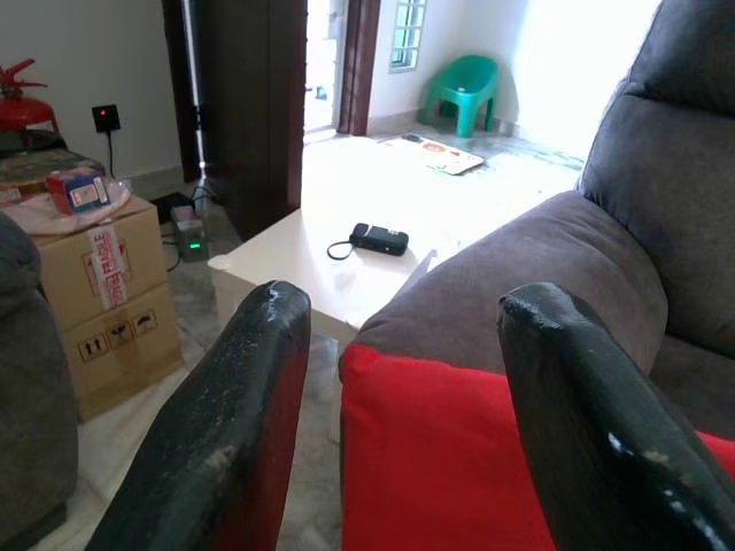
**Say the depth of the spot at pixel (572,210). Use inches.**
about 29.7 inches

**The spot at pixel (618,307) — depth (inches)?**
about 22.7 inches

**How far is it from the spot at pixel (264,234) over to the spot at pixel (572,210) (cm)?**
about 60.9 centimetres

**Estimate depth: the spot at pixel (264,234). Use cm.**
about 100.0 centimetres

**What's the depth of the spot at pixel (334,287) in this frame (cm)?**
about 85.6 centimetres

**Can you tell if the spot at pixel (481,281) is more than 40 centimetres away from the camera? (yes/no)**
yes

